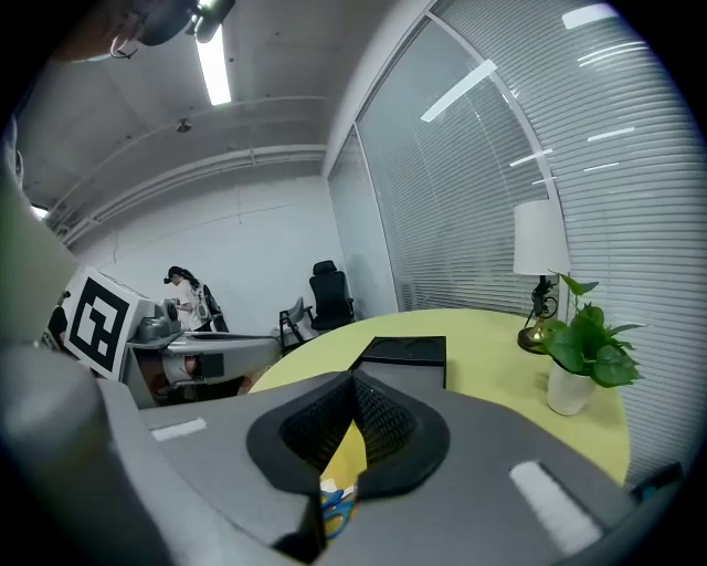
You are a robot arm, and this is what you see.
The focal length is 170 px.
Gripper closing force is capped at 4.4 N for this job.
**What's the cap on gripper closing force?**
Closing force is capped at 4.4 N.

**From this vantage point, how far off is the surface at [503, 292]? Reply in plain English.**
The photo places the surface at [503, 292] at a depth of 58.1 cm.

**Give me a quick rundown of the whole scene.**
A gripper is reaching over a yellow-green table that has a black box-like object, a lamp and a potted plant on it. Behind it are a black office chair, a person in a white top and dark cap, and a panel with a black and white square marker. Glass with blinds runs along the right side.

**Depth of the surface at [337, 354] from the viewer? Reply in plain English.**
In this image, the depth of the surface at [337, 354] is roughly 58.1 cm.

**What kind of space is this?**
It's an indoor room with white walls, a glass partition with blinds, and strip lights on the ceiling.

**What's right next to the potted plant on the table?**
A table lamp with a white shade stands next to the plant.

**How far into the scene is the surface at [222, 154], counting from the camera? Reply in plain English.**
Relative to the camera, the surface at [222, 154] sits at a depth of 142.4 cm.

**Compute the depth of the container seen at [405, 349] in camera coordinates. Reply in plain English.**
From where the picture was taken, the container seen at [405, 349] is about 37.8 cm away.

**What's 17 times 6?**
17 times 6 is 102.

